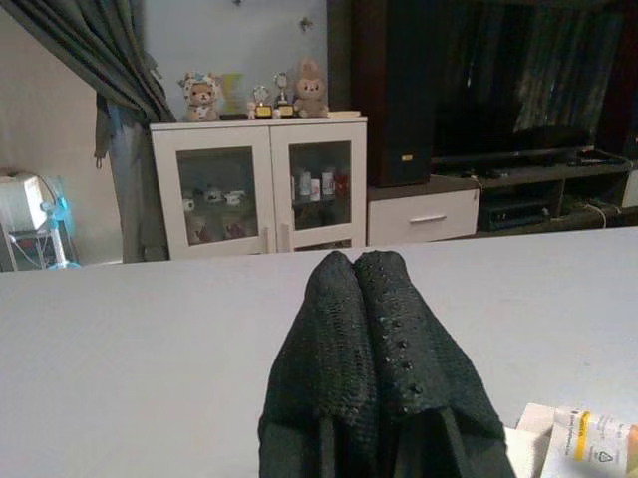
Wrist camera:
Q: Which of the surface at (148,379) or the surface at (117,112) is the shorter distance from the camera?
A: surface at (148,379)
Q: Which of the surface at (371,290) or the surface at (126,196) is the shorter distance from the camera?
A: surface at (371,290)
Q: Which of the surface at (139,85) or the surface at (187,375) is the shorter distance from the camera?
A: surface at (187,375)
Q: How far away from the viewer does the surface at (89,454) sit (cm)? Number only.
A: 26.6
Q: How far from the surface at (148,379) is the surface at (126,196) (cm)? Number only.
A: 109.7
